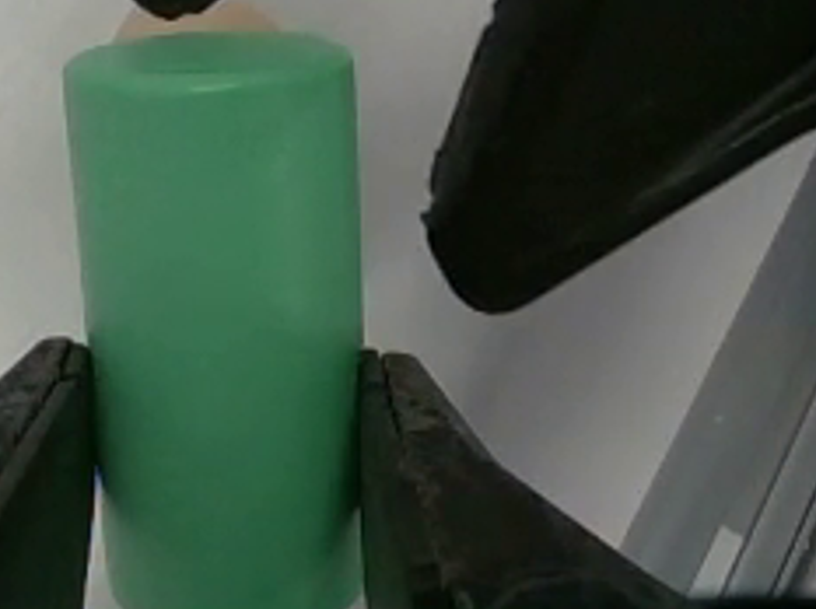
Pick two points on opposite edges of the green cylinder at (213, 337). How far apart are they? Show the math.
Real span ≈ 2.7 cm
Endpoints: (93, 348), (362, 325)
Span in the image = √((362 - 93)² + (348 - 325)²) = 270 px
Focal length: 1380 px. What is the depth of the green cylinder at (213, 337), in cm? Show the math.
Distance = focal length × real span / span in the image = 1380 × 2.7 / 270 = 13.8 cm
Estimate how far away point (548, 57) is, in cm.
9.9
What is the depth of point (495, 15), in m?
0.10
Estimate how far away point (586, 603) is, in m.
0.08
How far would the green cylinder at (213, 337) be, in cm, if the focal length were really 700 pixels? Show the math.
Distance = focal length × real span / span in the image = 700 × 2.7 / 270 = 7.0 cm
